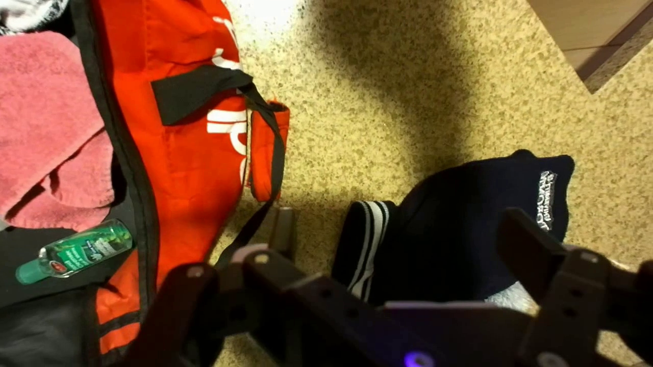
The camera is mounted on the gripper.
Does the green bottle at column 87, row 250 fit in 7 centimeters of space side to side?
yes
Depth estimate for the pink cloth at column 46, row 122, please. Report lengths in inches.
The pink cloth at column 46, row 122 sits about 13 inches away.
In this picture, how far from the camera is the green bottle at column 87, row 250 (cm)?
The camera is 39 centimeters from the green bottle at column 87, row 250.
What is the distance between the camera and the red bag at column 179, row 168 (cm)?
Somewhere near 33 centimeters.
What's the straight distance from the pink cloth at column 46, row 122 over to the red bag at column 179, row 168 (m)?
Estimated: 0.12 meters.
